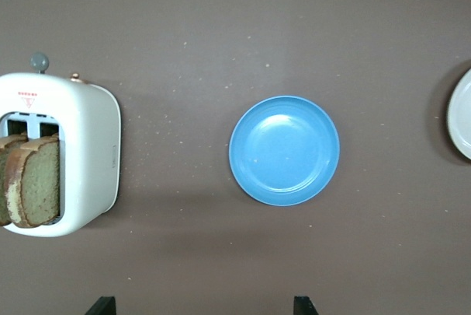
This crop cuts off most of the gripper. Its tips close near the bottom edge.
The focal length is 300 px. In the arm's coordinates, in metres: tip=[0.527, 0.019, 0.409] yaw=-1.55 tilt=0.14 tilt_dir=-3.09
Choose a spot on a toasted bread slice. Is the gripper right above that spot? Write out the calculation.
Toasted bread slice: at (32, 167)
Going straight down, the gripper lands at: (218, 171)
Gap right in the picture ~ -0.216 m
Gap up in the picture ~ 0.047 m
Picture right, in the arm's axes = (cos(yaw), sin(yaw)) = (cos(-1.55), sin(-1.55)) = (0.021, -1.000)
Picture up, in the arm's axes = (-sin(yaw), cos(yaw)) = (1.000, 0.021)
Move = gap right * picture right + gap up * picture up = -0.216 * (0.021, -1.000) + 0.047 * (1.000, 0.021) = (0.042, 0.217) m
Target = tip + move = (0.527, 0.019) + (0.042, 0.217) = (0.569, 0.236) m
Distance to move = sqrt(0.042**2 + 0.217**2) = 0.221 m
Lined up (within 0.02 m)? 0.221 >= 0.02, so no
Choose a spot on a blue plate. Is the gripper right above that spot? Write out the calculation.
Blue plate: at (283, 144)
Going straight down, the gripper lands at: (218, 171)
Gap right in the picture ~ 0.120 m
Gap up in the picture ~ 0.049 m
Picture right, in the arm's axes = (cos(yaw), sin(yaw)) = (cos(-1.55), sin(-1.55)) = (0.021, -1.000)
Picture up, in the arm's axes = (-sin(yaw), cos(yaw)) = (1.000, 0.021)
Move = gap right * picture right + gap up * picture up = 0.120 * (0.021, -1.000) + 0.049 * (1.000, 0.021) = (0.052, -0.119) m
Target = tip + move = (0.527, 0.019) + (0.052, -0.119) = (0.579, -0.100) m
Distance to move = sqrt(0.052**2 + (-0.119)**2) = 0.130 m
Lined up (within 0.02 m)? 0.130 >= 0.02, so no
